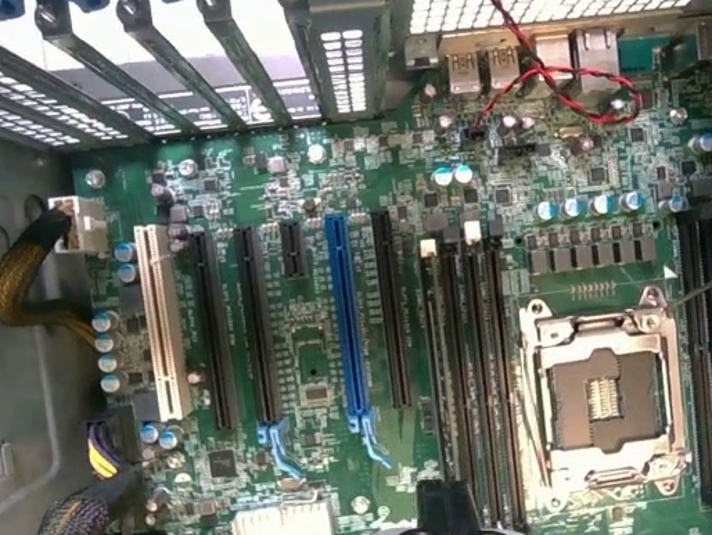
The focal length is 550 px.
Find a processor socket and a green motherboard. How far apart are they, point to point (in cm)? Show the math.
Processor socket: at (601, 373), depth ≈ 25.9 cm
Green motherboard: at (438, 180), depth ≈ 24.5 cm
Offset in the image plane ≈ 11.9 cm
Depth offset = 25.9 − 24.5 = 1.4 cm
Total distance = √(offset in the image plane² + depth offset²) = √(11.9² + 1.4²) = 12.0 cm
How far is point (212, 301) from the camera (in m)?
0.24
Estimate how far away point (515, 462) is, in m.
0.26
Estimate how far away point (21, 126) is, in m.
0.20
